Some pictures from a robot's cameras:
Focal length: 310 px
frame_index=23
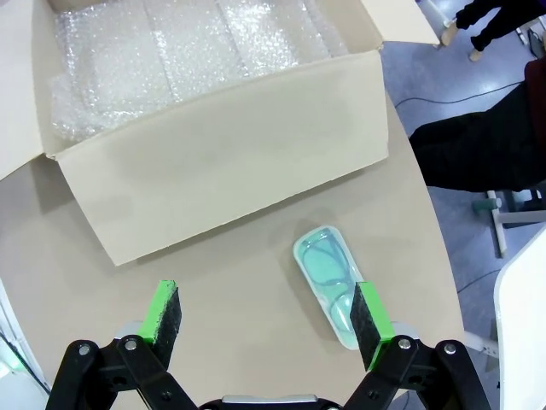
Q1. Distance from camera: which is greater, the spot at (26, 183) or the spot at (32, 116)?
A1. The more distant is the spot at (26, 183).

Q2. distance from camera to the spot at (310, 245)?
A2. I'd estimate 35.9 centimetres.

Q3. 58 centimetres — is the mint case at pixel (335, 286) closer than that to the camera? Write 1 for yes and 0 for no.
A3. 1

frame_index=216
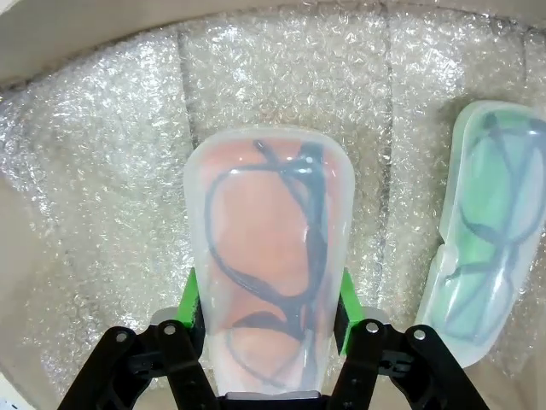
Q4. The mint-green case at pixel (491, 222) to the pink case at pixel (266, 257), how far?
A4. 11.3 centimetres

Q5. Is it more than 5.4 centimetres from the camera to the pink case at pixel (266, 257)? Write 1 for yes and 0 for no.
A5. 1

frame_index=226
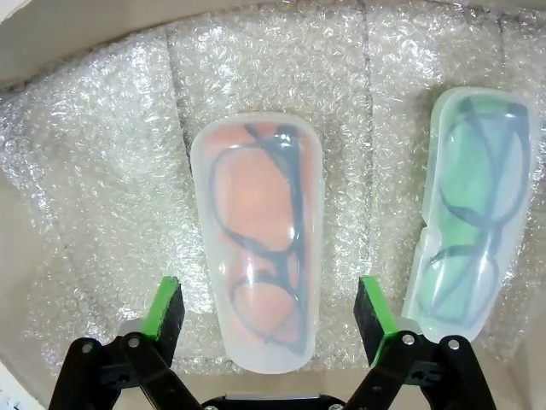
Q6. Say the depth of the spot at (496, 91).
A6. That's 11.6 centimetres.

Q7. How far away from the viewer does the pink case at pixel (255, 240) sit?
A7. The camera is 16.3 centimetres from the pink case at pixel (255, 240).

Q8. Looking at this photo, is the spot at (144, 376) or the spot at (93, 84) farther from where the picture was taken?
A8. It's the spot at (93, 84).

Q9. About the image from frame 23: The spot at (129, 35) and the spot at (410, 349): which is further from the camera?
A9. The spot at (129, 35), by depth.

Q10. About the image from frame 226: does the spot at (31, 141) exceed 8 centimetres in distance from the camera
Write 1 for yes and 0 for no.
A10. 1

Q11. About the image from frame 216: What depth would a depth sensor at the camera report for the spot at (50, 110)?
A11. 13.9 centimetres, roughly.

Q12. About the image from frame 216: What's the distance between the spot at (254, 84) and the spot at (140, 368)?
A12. roughly 12.6 centimetres

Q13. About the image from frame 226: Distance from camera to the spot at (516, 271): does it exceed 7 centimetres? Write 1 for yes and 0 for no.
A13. 1

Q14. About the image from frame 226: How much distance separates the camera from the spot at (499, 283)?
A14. Approximately 15.2 centimetres.

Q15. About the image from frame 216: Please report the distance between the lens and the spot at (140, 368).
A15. The spot at (140, 368) sits about 8.9 centimetres away.

